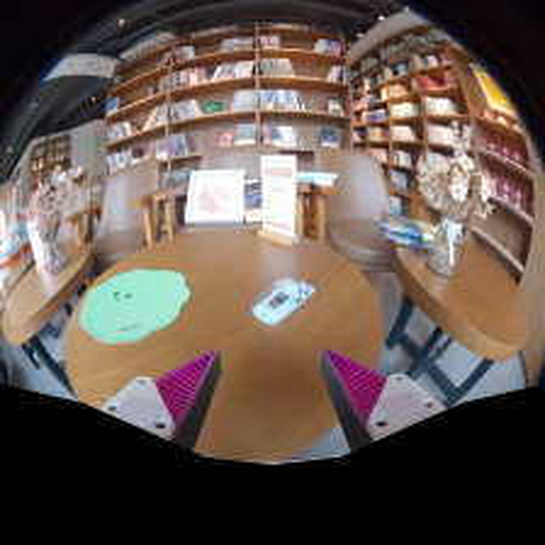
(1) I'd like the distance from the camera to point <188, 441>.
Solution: 67 mm
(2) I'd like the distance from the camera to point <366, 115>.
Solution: 2649 mm
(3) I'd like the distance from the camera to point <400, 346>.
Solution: 815 mm
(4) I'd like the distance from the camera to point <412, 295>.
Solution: 404 mm
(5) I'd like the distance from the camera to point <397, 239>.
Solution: 545 mm
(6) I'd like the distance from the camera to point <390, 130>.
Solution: 2160 mm
